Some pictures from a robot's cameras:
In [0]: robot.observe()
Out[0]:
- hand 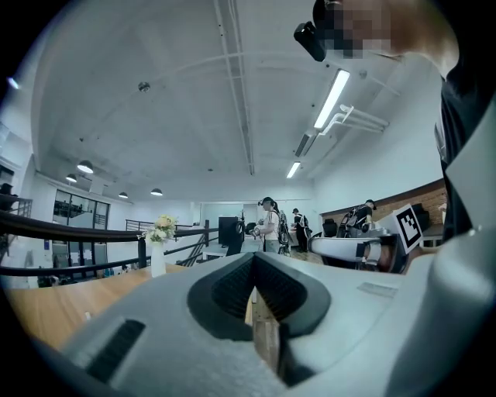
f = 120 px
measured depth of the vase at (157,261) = 0.55 m
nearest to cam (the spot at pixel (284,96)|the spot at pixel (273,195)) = the spot at pixel (284,96)
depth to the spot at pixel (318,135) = 2.17 m
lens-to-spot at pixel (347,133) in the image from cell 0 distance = 2.20 m
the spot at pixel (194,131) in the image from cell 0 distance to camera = 2.79 m
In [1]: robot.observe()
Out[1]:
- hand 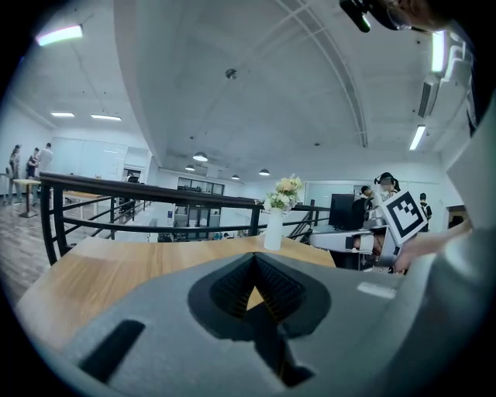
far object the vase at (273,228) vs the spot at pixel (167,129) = the spot at pixel (167,129)
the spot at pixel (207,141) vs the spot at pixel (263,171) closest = the spot at pixel (207,141)
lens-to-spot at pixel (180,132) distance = 3.51 m
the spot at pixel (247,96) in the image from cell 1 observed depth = 2.33 m
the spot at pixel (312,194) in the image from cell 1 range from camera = 5.18 m
